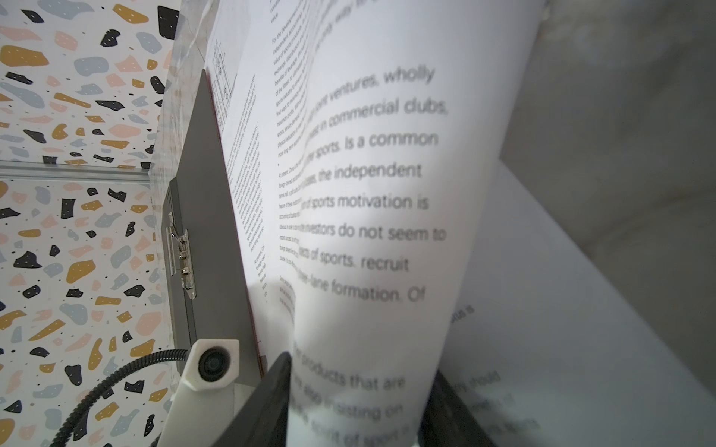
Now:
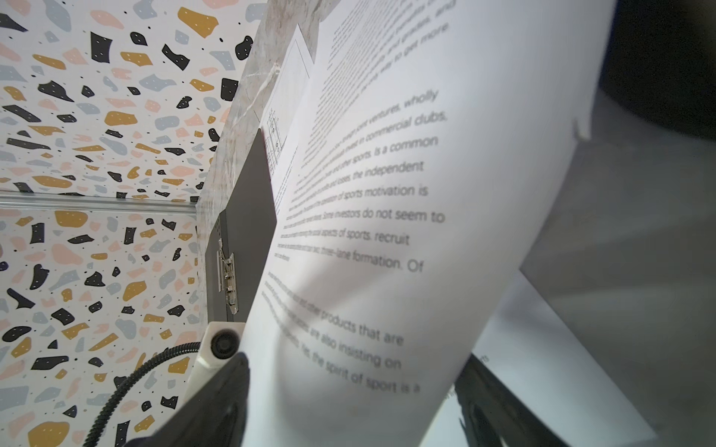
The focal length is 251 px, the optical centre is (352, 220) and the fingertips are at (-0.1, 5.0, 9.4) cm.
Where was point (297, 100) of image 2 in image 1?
[246, 21]
